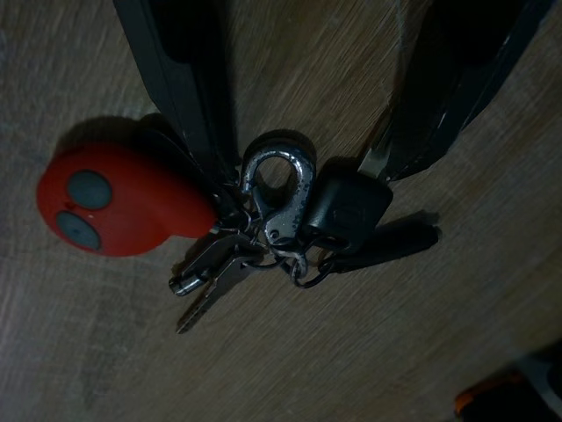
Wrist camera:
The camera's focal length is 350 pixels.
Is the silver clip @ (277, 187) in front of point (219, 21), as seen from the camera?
Nope
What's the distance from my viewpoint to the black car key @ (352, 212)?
124 mm
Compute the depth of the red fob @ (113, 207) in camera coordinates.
99 mm
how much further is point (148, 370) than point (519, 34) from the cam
119 mm
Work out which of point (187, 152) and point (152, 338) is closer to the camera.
Point (187, 152)
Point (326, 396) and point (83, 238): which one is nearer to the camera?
Point (83, 238)
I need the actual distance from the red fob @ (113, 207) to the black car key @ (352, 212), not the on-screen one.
78 mm
